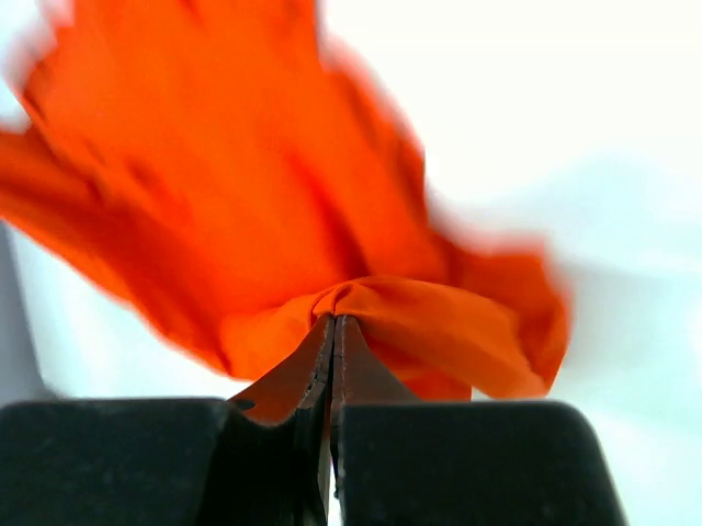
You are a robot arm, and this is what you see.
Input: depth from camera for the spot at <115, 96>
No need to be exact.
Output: The depth is 34 centimetres.
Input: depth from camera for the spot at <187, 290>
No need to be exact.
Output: The depth is 34 centimetres.
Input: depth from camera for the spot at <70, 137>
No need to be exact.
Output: The depth is 37 centimetres.
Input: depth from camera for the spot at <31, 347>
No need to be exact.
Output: The depth is 59 centimetres.
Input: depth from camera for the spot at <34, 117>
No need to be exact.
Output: The depth is 39 centimetres.
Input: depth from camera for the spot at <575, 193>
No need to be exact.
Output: The depth is 20 centimetres.
